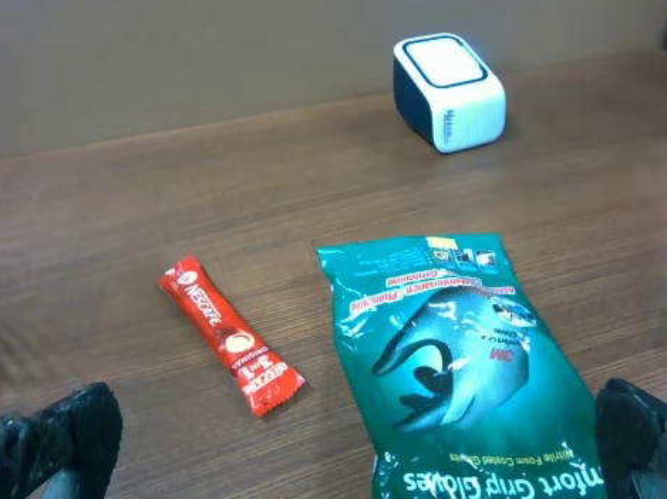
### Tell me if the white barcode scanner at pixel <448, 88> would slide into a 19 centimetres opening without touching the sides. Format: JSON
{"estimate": true}

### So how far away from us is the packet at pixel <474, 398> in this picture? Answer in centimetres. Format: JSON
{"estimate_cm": 24.2}

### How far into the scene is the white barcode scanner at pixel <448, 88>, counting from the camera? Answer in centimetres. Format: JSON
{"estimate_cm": 46.7}

